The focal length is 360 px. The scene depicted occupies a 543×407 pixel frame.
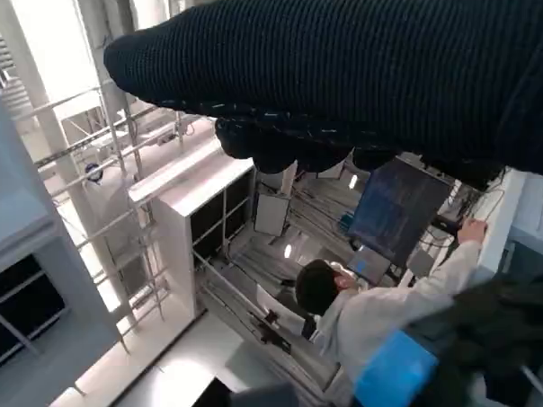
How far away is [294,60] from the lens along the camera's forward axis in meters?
0.065

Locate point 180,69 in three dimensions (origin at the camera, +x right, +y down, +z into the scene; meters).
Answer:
(-0.019, -0.028, 0.076)

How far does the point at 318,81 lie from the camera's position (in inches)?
2.55

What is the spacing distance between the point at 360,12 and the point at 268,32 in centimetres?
1.6

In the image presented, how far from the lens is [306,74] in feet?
0.214

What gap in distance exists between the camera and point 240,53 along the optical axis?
0.069 meters

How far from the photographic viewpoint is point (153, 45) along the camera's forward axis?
0.259ft

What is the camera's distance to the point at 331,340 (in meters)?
1.168

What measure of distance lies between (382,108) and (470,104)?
13 millimetres

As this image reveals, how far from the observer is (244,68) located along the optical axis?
70 millimetres

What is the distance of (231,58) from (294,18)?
0.046 feet

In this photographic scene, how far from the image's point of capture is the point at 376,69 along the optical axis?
6.0cm

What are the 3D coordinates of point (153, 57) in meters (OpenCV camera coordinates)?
(-0.026, -0.032, 0.079)

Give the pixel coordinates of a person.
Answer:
[364, 306]
